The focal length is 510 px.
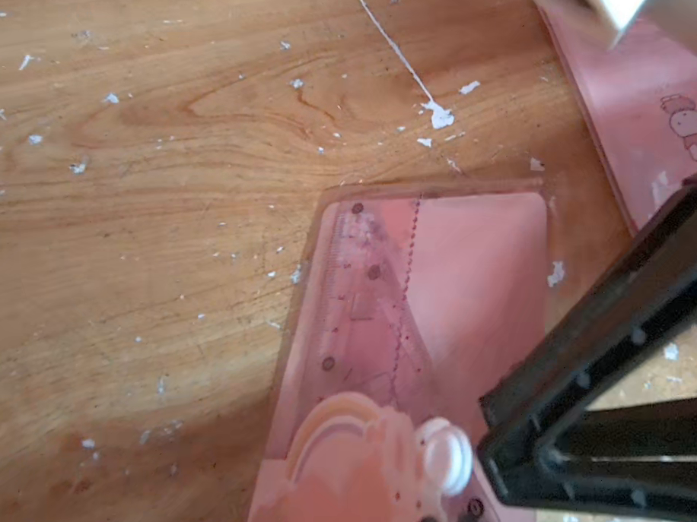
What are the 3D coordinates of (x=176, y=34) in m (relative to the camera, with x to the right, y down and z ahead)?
(-0.064, -0.082, 0.213)

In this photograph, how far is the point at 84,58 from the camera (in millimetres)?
207

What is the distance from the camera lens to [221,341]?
0.555 feet

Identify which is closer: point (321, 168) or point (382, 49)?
point (321, 168)

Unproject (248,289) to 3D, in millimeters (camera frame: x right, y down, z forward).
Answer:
(-30, 9, 175)

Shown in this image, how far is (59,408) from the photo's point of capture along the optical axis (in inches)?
6.38

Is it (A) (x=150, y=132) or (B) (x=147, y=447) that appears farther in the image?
(A) (x=150, y=132)

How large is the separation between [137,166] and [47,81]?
0.151ft

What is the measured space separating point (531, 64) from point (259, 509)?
0.630 ft

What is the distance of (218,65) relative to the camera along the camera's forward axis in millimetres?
208

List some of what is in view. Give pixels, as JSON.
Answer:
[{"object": "white snap", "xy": [444, 455]}]

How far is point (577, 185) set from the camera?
19.3 cm

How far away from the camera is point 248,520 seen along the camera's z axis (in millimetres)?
151

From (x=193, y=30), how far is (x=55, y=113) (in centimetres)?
5.7

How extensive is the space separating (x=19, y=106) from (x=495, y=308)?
176 mm

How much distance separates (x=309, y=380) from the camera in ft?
0.540

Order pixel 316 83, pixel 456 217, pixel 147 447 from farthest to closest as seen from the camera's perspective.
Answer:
pixel 316 83, pixel 456 217, pixel 147 447

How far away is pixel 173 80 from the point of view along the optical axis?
0.205 meters
